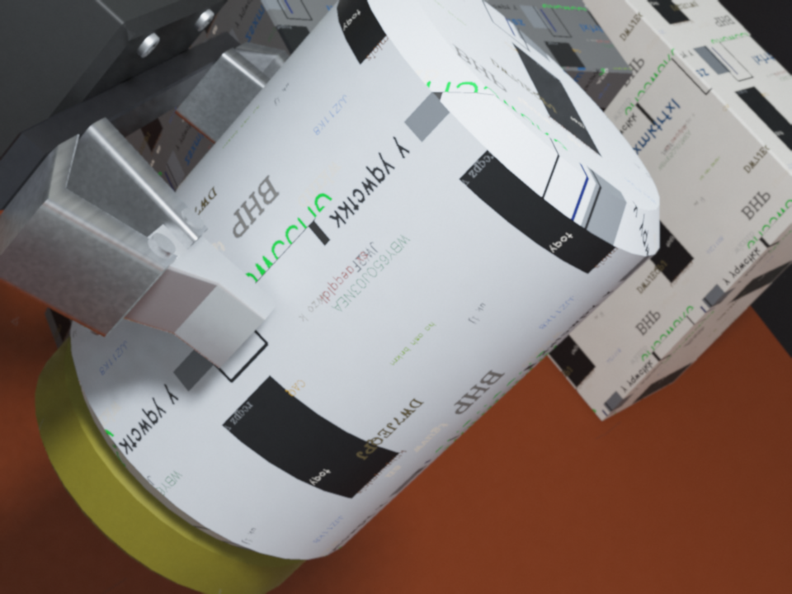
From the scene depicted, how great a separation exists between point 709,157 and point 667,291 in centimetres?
6.5

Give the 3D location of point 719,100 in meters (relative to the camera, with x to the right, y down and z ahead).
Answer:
(0.134, -0.081, 0.561)

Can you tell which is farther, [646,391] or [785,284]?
[785,284]

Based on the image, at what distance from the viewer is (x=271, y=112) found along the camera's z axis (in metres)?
0.254

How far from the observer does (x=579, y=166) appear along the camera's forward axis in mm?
240

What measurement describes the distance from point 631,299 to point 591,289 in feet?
1.221

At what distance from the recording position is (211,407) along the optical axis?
0.255 metres

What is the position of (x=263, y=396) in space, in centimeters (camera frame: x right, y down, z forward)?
(-2.5, 1.8, 25.2)

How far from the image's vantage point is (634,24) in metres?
0.580

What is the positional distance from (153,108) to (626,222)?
0.103 m

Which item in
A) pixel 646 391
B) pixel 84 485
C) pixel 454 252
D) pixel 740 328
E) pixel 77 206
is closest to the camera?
pixel 77 206

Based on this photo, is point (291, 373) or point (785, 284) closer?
point (291, 373)

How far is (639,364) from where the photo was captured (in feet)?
2.042

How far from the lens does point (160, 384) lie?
259 mm

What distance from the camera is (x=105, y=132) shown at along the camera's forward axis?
0.238 meters

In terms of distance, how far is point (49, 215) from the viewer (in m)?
0.212

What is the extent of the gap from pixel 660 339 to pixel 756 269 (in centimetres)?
5.4

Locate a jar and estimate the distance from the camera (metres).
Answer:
(383,281), 0.241 metres
